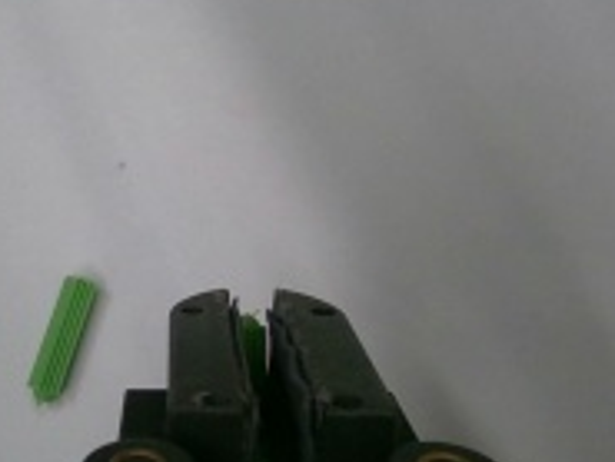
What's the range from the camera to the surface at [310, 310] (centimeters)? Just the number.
10.0
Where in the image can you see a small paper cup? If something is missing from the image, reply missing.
missing
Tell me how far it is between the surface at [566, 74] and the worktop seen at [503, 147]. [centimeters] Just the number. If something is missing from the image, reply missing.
2.1
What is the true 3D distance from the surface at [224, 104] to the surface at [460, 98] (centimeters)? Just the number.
4.9
